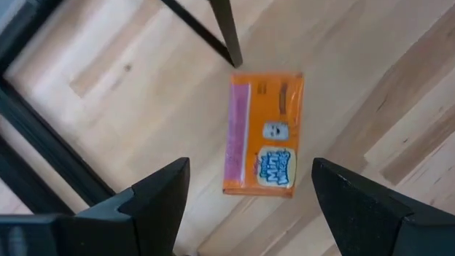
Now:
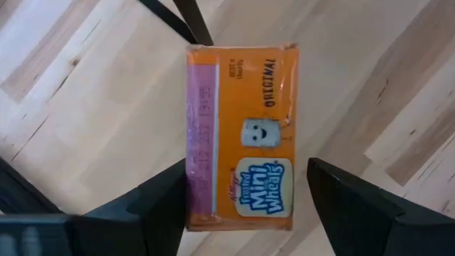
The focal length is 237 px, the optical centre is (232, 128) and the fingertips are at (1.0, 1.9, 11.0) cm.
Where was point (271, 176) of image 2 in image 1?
[281, 159]
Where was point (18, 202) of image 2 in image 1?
[78, 177]
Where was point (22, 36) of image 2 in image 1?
[88, 46]
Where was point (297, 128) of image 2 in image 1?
[301, 129]
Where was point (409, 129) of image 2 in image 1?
[402, 138]
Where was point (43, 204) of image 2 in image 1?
[97, 181]
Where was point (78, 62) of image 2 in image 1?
[131, 68]
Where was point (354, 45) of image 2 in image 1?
[358, 64]
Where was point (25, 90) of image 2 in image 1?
[88, 87]
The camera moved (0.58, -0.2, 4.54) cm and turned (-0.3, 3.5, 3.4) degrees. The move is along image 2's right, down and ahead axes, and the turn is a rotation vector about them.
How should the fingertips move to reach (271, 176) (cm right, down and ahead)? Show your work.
Same point in image 1: (281, 159)
Lens distortion: small
Without the rotation = (281, 159) rotated by (0.3, -3.5, -3.4) degrees = (268, 155)
Parallax in y = 155 - 176 = -21 px
Pixels from centre = 155 - 128 = 27 px
Depth = (focal length * move down - pixels from centre * move ahead) / parallax = (237 * (-0.2) - 27 * 4.54) / (-21) = (-47.4 - 122.58) / (-21) = -169.98 / (-21) = 8.1 cm
Right of the camera = (x - centre x) * depth / focal length = (271 - 232) * 8.1 / 237 = 1.3 cm
Down from the camera = (y - centre y) * depth / focal length = (176 - 128) * 8.1 / 237 = 1.6 cm
Offset = (right, down, depth) - fingertips = (1.3, 1.6, 8.1) - (1.0, 1.9, 11.0) = (0.3, -0.3, -2.9) cm
Between the fingers? maybe
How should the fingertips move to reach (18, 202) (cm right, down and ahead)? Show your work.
Same point in image 1: (78, 177)
Lens distortion: small
Without the rotation = (78, 177) rotated by (0.3, -3.5, -3.4) degrees = (60, 188)
Parallax in x = 60 - 18 = 42 px
Pixels from centre = 60 - 232 = -172 px
Depth = (focal length * move right - pixels from centre * move ahead) / parallax = (237 * 0.58 - (-172) * 4.54) / 42 = (137.46 - (-780.88)) / 42 = 918.34 / 42 = 21.9 cm
Right of the camera: about -20.0 cm
Down from the camera: about 7.0 cm
Offset = (right, down, depth) - fingertips = (-20.0, 7.0, 21.9) - (1.0, 1.9, 11.0) = (-21.0, 5.1, 10.9) cm
Between the fingers? no
